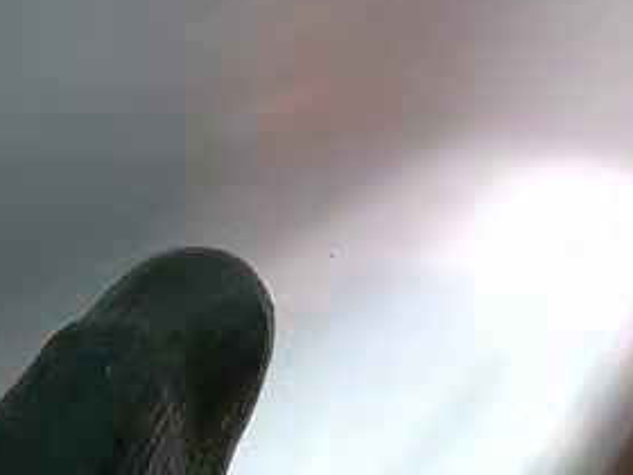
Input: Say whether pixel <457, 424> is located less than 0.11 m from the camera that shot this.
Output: no
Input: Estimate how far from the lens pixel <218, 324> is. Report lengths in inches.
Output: 3.5 in
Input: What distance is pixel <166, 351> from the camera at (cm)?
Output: 7.8 cm
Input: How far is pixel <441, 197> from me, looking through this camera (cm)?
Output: 36.3 cm
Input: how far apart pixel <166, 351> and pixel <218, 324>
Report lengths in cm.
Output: 1.0 cm
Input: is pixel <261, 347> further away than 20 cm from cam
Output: no
